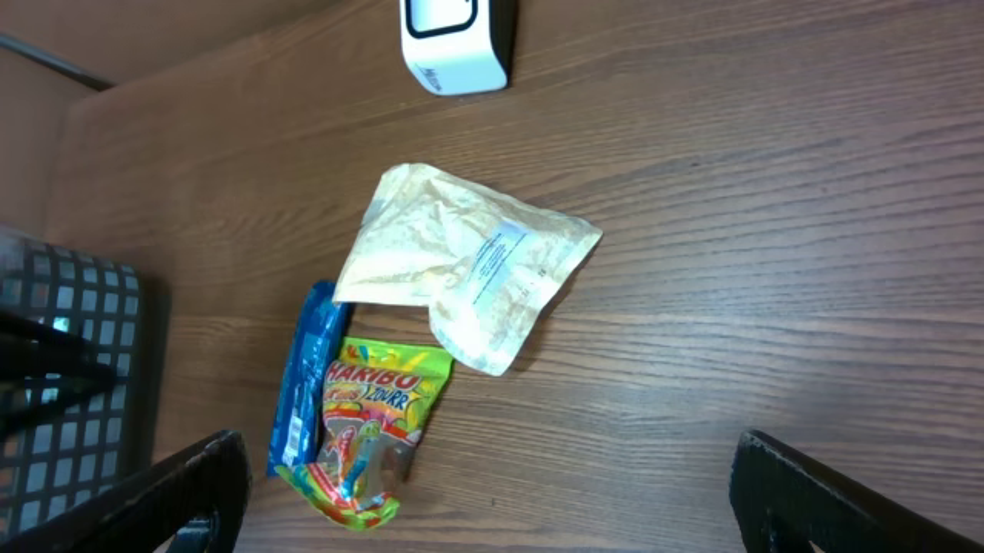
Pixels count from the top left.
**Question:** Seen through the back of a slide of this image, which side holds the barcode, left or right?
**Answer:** right

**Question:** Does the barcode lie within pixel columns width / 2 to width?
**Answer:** no

